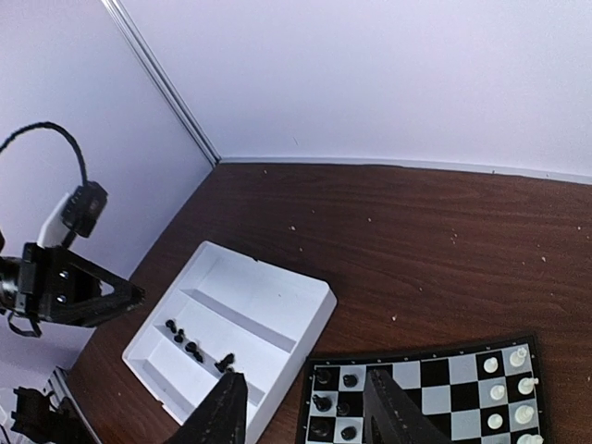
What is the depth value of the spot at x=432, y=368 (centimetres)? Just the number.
30.2

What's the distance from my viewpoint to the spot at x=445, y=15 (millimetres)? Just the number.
337

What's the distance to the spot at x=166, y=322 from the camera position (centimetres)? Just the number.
49.8

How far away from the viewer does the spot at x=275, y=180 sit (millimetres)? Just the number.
685

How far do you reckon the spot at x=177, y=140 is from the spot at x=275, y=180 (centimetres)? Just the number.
33.3

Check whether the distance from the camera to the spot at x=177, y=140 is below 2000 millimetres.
yes

